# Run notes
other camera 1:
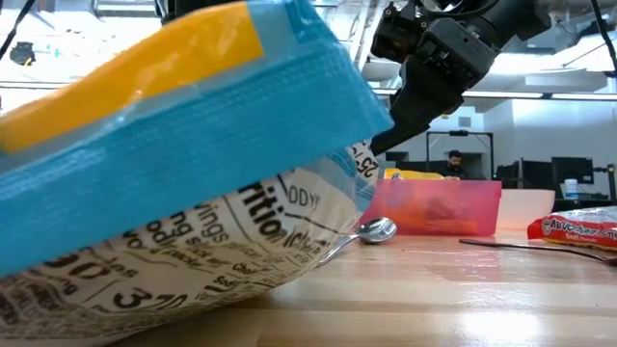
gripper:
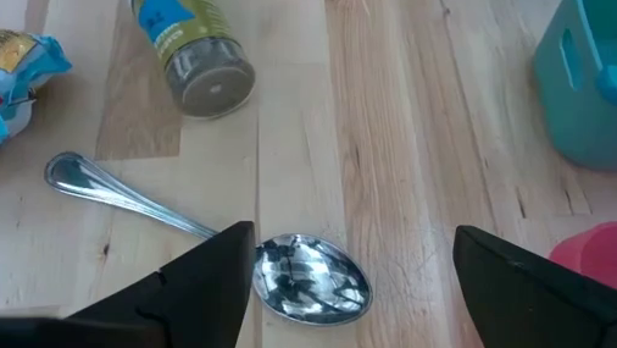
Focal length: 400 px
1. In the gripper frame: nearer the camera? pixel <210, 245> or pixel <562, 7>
Pixel <210, 245>.
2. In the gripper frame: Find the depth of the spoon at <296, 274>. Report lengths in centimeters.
18 cm.
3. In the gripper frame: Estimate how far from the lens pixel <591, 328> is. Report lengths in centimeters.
6 cm.
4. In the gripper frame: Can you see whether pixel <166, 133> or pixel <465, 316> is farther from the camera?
Pixel <166, 133>.
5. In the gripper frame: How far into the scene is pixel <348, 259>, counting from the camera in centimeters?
18 cm.
